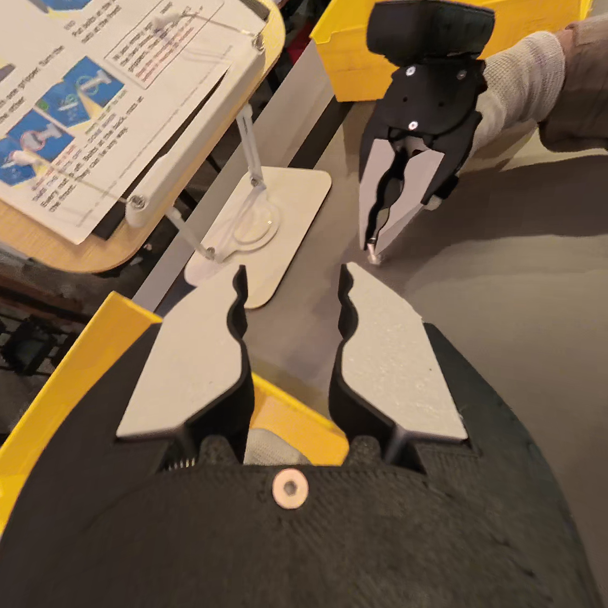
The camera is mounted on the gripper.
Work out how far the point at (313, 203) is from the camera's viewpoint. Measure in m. 0.389 m
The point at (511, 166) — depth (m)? 0.314 m
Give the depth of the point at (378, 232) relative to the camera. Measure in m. 0.270 m
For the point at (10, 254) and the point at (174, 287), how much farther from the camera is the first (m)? 2.370 m
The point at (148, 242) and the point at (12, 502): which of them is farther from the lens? the point at (148, 242)
